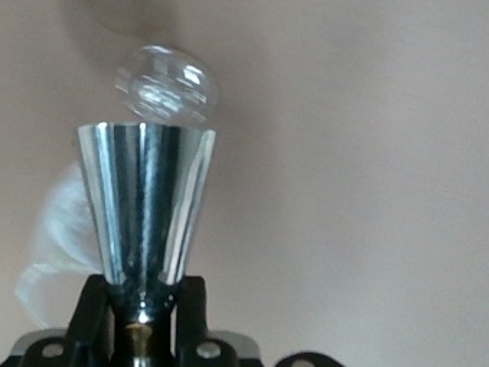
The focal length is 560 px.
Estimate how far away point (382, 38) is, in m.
0.362
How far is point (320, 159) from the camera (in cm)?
42.8
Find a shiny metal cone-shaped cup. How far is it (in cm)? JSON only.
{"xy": [143, 169], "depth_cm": 13.7}
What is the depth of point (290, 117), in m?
0.411
